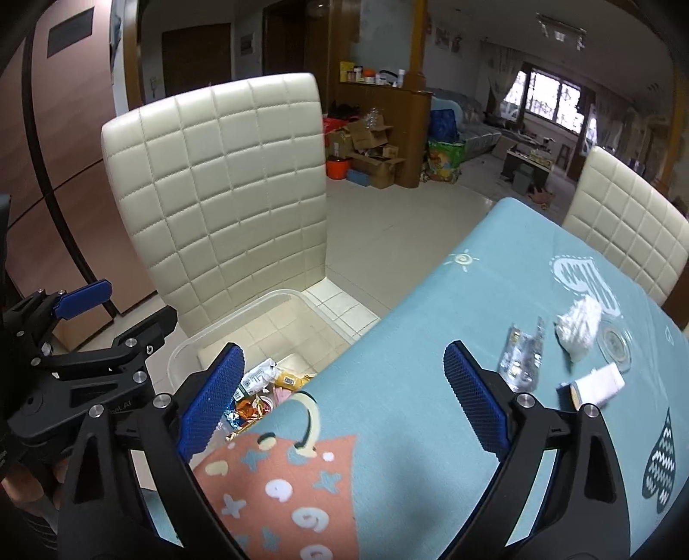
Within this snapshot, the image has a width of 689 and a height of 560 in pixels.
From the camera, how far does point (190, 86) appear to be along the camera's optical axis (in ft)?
7.910

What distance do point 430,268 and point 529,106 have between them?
5028 millimetres

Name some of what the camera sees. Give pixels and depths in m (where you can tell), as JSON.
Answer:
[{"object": "crumpled white tissue", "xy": [579, 327]}, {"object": "teal tablecloth", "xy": [431, 323], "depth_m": 0.235}, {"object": "small flat white packet", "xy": [596, 385]}, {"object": "clear crinkled plastic wrapper", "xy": [523, 357]}]

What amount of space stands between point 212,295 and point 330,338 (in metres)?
0.251

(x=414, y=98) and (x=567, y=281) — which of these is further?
(x=414, y=98)

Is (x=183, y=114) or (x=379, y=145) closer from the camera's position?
(x=183, y=114)

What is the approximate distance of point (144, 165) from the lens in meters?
0.277

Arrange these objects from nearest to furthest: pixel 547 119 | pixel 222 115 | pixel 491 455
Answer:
pixel 491 455 < pixel 222 115 < pixel 547 119

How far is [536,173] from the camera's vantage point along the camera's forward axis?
2.225 meters

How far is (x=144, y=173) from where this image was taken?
0.282 meters

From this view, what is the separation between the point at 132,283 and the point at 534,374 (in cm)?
153.5

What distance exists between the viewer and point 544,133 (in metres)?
3.546

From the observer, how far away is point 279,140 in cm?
41.0

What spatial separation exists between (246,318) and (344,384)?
288mm

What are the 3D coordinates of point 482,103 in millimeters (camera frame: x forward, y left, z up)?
(4033, -2826, 3548)

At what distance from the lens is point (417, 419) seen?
17.0 centimetres

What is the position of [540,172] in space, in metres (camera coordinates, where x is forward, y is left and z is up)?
(2.187, -2.181, 1.163)

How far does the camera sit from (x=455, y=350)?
0.102m
